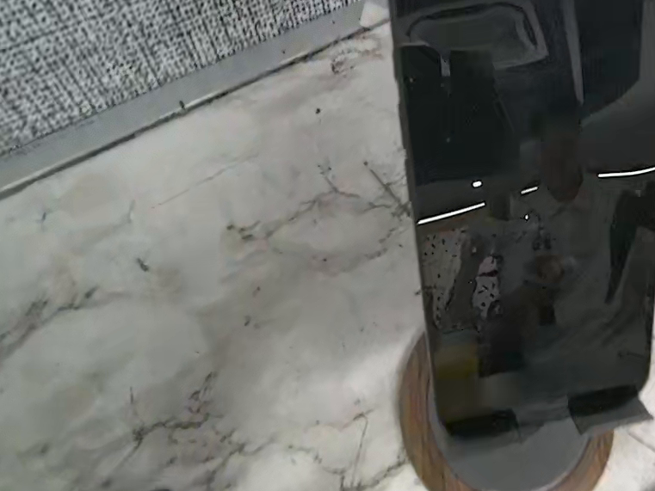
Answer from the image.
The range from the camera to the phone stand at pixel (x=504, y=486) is 230 millimetres.
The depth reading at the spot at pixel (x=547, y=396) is 179 millimetres.
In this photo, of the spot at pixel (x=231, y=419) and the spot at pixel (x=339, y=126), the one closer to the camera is the spot at pixel (x=231, y=419).
